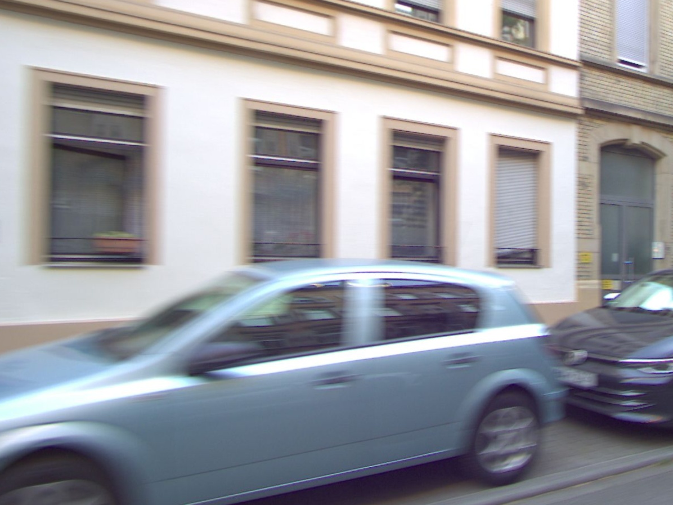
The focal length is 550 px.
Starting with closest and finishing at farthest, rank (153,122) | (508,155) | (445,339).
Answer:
(445,339)
(153,122)
(508,155)

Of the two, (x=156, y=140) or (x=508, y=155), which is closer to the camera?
(x=156, y=140)

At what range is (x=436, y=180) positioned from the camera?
9.54 m

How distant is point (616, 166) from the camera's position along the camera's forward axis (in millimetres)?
10998

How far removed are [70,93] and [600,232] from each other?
9379 mm

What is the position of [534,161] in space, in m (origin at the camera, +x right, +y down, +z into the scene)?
(3.71, -1.65, 10.00)

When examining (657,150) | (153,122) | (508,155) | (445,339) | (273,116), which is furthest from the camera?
(657,150)

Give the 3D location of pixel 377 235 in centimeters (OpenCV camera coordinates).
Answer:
(65, -26, 861)

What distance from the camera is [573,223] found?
10.2m

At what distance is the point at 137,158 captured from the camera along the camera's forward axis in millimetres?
8127

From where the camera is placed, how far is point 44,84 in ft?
23.2

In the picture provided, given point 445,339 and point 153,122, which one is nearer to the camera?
point 445,339

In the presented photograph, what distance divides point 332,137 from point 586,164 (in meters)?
5.34

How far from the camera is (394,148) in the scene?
976 centimetres

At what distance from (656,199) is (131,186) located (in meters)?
10.3

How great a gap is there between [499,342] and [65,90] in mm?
6154

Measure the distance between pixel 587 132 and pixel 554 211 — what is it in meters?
1.75

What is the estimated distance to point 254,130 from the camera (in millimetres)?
8685

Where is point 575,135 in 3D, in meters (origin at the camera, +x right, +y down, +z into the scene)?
(4.61, -2.17, 10.18)

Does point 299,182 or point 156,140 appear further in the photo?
point 299,182

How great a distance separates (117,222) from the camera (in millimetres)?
8178

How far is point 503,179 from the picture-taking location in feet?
32.1

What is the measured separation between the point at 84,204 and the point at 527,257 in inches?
283
